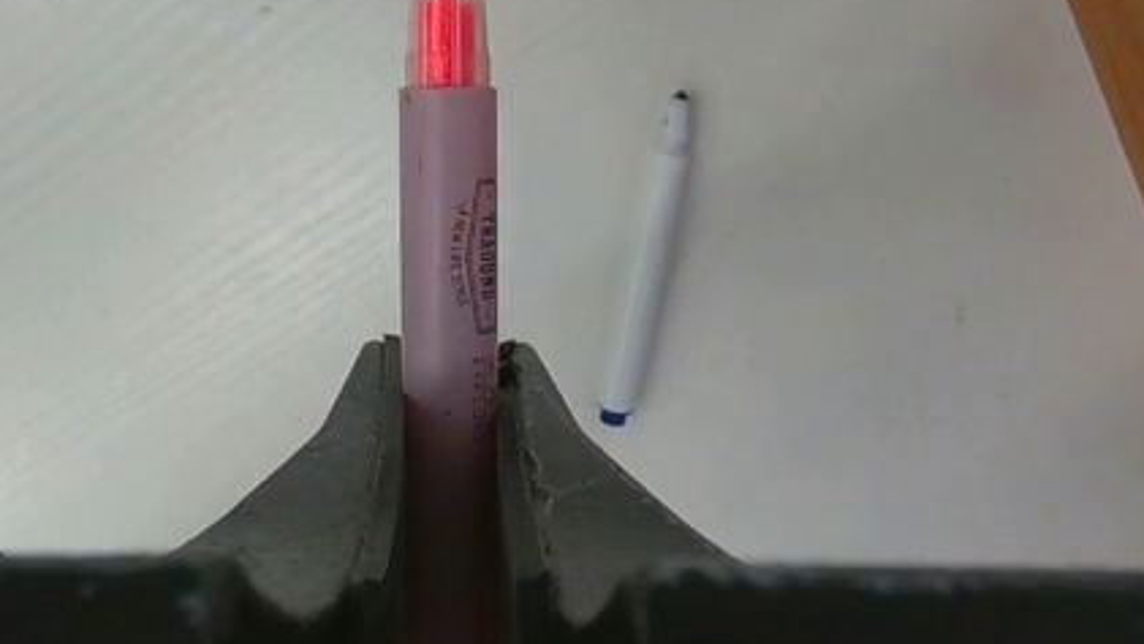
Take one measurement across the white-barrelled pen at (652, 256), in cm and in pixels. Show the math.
Real size: about 8.2 cm
Edges: (615, 426), (687, 97)
Size in pixels = sqrt((687 - 615)^2 + (426 - 97)^2) = 337 px
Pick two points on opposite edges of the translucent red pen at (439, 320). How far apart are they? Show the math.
Real size: about 1.0 cm
Edges: (404, 320), (496, 320)
Size in pixels = 496 - 404 = 92 px
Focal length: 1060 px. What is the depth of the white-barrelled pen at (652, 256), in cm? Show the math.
Distance from the camera = focal length * real size / size in pixels = 1060 * 8.2 / 337 = 25.8 cm
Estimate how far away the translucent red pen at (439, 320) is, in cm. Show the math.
Distance from the camera = focal length * real size / size in pixels = 1060 * 1.0 / 92 = 11.5 cm
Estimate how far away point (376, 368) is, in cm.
13.1
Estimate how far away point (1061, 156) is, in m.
0.238
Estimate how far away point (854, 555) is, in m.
0.278
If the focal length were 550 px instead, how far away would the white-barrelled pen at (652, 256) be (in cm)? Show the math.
Distance from the camera = focal length * real size / size in pixels = 550 * 8.2 / 337 = 13.4 cm
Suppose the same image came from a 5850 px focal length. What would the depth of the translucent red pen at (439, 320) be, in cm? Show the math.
Distance from the camera = focal length * real size / size in pixels = 5850 * 1.0 / 92 = 63.6 cm
